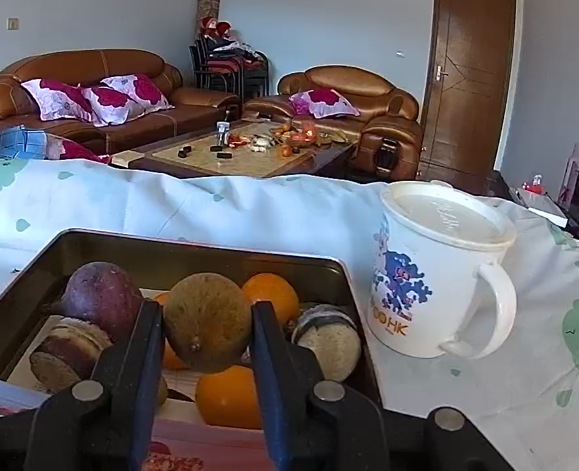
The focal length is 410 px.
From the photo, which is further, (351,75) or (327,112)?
(351,75)

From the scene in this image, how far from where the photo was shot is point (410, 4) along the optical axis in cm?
357.7

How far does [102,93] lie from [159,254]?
2.602m

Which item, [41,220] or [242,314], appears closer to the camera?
[242,314]

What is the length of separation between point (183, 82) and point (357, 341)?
3.834 metres

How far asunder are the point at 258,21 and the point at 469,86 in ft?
7.896

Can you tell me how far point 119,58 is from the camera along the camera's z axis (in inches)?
113.42

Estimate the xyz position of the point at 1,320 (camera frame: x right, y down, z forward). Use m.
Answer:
(-0.154, 0.050, 0.177)

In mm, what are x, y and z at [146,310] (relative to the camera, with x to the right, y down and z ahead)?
(-40, 22, 108)

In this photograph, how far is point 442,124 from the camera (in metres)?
3.988

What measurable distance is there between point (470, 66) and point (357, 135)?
1.787m

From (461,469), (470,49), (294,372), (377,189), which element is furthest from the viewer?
(470,49)

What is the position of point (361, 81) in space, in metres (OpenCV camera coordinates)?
(0.741, -1.441, 3.654)

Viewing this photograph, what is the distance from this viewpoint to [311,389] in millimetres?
84

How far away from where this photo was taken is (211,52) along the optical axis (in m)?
3.844

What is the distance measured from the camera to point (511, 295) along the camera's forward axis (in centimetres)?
21.7

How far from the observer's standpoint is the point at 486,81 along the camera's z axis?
3680mm

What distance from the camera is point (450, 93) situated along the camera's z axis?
3.848m

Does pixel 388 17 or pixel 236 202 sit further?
pixel 388 17

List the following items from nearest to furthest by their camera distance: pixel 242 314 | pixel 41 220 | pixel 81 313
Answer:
pixel 242 314 → pixel 81 313 → pixel 41 220

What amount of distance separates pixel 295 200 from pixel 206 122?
2.906 m

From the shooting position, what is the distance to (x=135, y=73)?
300.6 centimetres

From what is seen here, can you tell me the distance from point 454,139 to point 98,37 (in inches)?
143.49
